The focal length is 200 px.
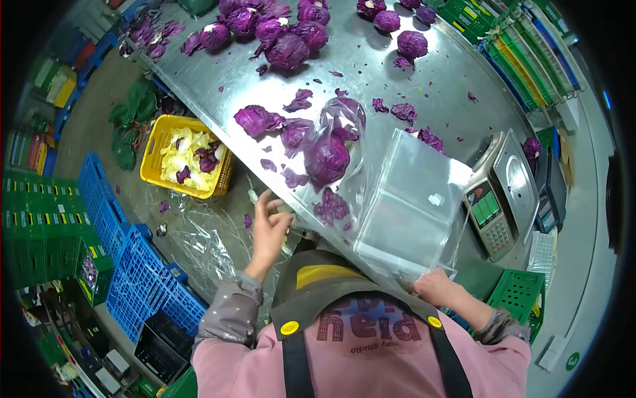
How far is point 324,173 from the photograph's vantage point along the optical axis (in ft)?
1.320

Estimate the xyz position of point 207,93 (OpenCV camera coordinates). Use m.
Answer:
(-0.305, -0.323, 0.475)

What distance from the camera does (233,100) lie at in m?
0.481

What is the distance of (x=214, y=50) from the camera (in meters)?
0.463

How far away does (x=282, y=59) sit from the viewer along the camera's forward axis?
0.420m

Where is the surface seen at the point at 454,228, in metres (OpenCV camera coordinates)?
(0.429, 0.074, 0.499)

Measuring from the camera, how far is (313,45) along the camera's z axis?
0.433 metres

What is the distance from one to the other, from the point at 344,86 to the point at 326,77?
58 mm

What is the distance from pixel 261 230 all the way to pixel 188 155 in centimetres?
105.4

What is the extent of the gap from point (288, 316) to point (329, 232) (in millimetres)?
254

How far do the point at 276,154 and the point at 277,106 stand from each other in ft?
0.435

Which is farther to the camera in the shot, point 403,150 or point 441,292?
point 403,150

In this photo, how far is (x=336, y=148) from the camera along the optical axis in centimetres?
39.2

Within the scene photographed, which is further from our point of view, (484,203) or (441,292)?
(484,203)

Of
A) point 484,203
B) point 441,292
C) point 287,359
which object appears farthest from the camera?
point 484,203

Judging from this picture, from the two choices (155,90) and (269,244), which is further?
(155,90)

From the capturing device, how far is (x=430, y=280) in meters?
0.328

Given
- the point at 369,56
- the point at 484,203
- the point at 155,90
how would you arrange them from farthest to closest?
the point at 155,90 > the point at 369,56 > the point at 484,203

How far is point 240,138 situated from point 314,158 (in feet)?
0.706

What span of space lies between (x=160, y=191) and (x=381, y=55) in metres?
1.586

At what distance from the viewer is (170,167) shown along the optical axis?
1088 millimetres

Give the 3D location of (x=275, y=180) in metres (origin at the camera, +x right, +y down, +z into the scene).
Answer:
(-0.084, -0.053, 0.466)

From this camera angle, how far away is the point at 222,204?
1252 mm
